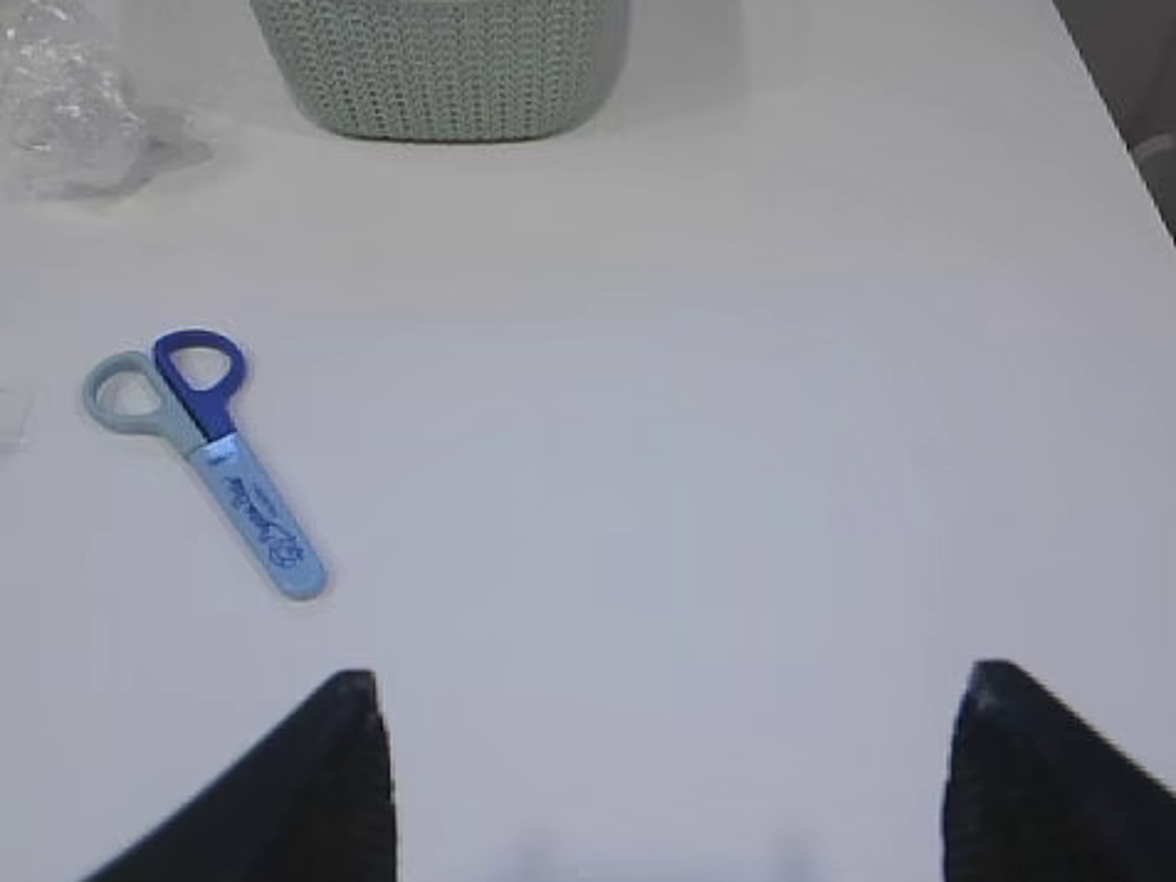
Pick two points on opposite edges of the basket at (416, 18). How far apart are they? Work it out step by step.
Real size ≈ 13.7 cm
Opposite edges: (260, 21), (613, 21)
Size in pixels = 613 − 260 = 353 px
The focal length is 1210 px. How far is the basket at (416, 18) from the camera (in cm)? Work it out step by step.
Distance = focal length × real size ÷ size in pixels = 1210 × 13.7 ÷ 353 = 47.0 cm
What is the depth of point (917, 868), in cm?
34.2
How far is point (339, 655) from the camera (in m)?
0.370
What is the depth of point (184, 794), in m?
0.342
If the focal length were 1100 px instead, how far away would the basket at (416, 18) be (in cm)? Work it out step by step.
Distance = focal length × real size ÷ size in pixels = 1100 × 13.7 ÷ 353 = 42.7 cm
